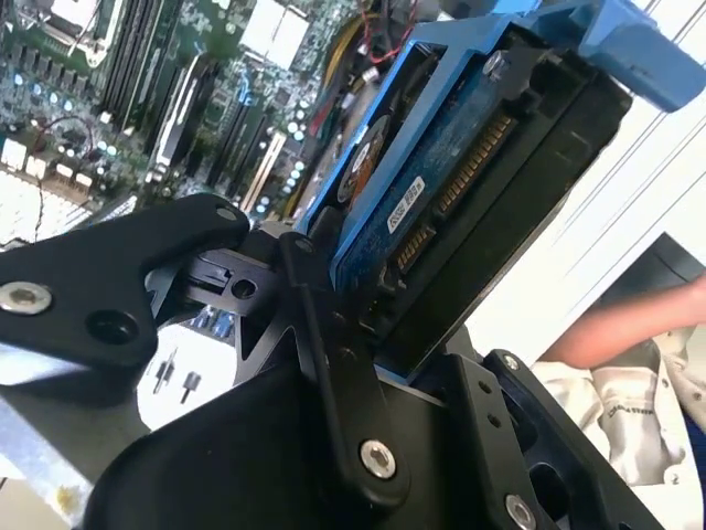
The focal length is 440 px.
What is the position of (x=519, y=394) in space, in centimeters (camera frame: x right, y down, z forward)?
(4.2, 3.3, 11.0)

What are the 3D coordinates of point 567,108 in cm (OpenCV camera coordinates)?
(4.1, -2.9, 8.2)

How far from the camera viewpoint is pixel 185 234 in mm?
92

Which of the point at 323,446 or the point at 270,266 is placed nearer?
the point at 323,446

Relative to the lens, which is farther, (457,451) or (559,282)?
(559,282)

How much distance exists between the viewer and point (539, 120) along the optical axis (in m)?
0.08

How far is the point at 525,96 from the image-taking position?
8.3cm

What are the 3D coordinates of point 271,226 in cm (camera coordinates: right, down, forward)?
(-2.3, -1.1, 12.4)

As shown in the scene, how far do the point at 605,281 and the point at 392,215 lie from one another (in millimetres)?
486

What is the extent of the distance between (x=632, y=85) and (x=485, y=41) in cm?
3.4

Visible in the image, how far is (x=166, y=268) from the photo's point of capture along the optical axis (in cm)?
9.0

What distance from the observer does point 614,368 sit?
65.9 centimetres

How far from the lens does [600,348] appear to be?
0.64 metres

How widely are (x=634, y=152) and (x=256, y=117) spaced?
37.0cm

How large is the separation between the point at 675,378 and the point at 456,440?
2.640ft

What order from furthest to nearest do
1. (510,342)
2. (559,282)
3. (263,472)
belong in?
1. (510,342)
2. (559,282)
3. (263,472)

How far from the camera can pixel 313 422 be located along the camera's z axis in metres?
0.07

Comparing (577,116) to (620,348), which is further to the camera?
(620,348)

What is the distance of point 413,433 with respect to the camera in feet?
0.27

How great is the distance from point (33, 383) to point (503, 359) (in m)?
0.10

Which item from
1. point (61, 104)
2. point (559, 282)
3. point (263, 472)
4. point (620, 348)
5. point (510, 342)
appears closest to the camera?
point (263, 472)

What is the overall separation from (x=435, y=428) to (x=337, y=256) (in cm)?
5.6

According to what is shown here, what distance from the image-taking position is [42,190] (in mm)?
384
